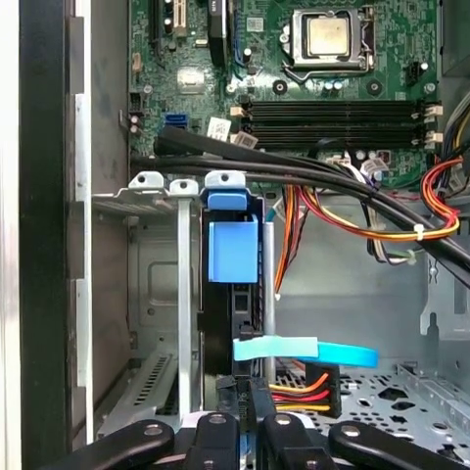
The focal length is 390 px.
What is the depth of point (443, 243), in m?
0.222
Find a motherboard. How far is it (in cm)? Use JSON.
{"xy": [292, 73], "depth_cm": 30.3}
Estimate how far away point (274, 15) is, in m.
0.306
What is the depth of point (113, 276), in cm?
27.4
